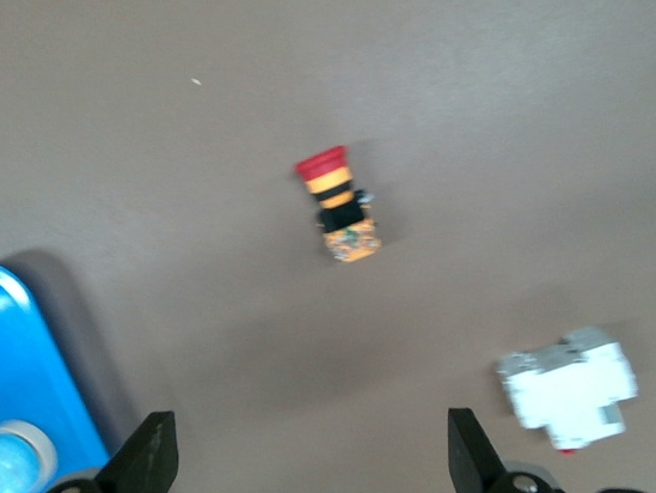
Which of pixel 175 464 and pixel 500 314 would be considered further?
pixel 500 314

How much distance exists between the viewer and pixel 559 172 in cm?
32.1

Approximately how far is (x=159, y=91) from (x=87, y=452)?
0.286 m

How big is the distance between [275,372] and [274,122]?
194 millimetres

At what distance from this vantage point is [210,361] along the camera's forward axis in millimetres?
377

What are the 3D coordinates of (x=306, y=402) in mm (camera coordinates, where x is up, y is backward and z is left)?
(-126, -374, 17)

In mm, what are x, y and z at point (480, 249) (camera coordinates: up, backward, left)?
(-2, -337, -113)

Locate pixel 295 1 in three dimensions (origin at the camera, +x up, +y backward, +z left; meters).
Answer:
(0.170, -0.321, 0.022)

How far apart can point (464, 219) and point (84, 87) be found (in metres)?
0.298

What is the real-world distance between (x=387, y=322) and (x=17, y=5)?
14.16 inches

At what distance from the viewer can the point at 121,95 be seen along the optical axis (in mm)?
346

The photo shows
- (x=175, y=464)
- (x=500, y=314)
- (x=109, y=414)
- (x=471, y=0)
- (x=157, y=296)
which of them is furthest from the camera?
(x=109, y=414)

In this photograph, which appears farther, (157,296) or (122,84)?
(157,296)

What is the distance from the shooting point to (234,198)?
13.80 inches

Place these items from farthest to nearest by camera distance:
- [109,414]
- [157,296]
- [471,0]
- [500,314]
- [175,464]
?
[109,414]
[157,296]
[500,314]
[471,0]
[175,464]

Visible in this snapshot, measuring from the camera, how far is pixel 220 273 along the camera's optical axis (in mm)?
362

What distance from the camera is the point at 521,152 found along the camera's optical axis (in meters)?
0.321

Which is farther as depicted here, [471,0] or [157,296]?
[157,296]

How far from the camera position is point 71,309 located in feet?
1.254

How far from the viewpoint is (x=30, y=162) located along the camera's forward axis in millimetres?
364

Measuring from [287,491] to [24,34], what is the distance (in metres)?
0.413

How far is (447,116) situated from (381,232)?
0.310ft

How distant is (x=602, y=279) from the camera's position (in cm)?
33.1
